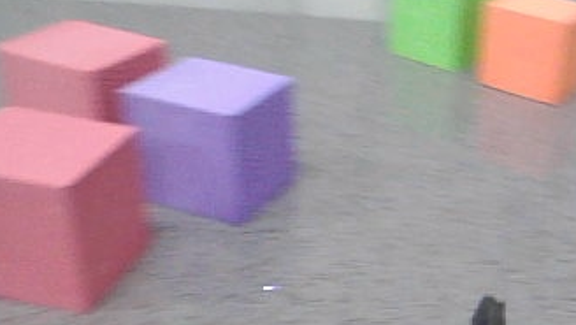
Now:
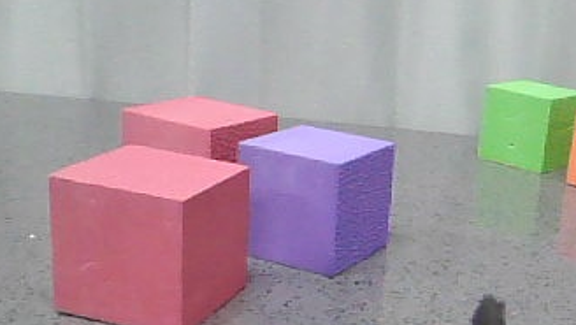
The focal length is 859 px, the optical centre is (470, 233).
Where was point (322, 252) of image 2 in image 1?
[225, 202]
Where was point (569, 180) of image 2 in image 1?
[484, 81]
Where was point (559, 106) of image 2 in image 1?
[469, 1]
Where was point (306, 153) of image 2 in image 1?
[198, 102]
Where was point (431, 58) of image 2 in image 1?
out of view
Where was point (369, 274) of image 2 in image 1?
[277, 220]
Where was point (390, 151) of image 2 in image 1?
[290, 88]
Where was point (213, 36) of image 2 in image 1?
out of view
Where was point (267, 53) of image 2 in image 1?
out of view
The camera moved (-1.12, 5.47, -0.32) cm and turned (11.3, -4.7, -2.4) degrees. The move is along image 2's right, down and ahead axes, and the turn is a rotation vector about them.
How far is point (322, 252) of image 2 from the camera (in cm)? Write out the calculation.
Same point in image 1: (225, 202)
Lens distortion: small
Without the rotation = (225, 202) rotated by (-11.3, 4.7, 2.4) degrees = (295, 363)
Shift in y = 363 - 252 = 111 px
Pixels from centre = 363 - 233 = 130 px
Depth = (focal length × move down - pixels from centre × move ahead) / shift = (859 × 5.47 - 130 × (-0.32)) / 111 = (4698.73 - (-41.6)) / 111 = 4740.33 / 111 = 42.7 cm
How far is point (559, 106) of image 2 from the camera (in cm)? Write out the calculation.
Same point in image 1: (469, 1)
Lens distortion: small
Without the rotation = (469, 1) rotated by (-11.3, 4.7, 2.4) degrees = (545, 177)
Shift in y = 177 - 106 = 71 px
Pixels from centre = 177 - 233 = -56 px
Depth = (focal length × move down - pixels from centre × move ahead) / shift = (859 × 5.47 - (-56) × (-0.32)) / 71 = (4698.73 - 17.92) / 71 = 4680.81 / 71 = 65.9 cm
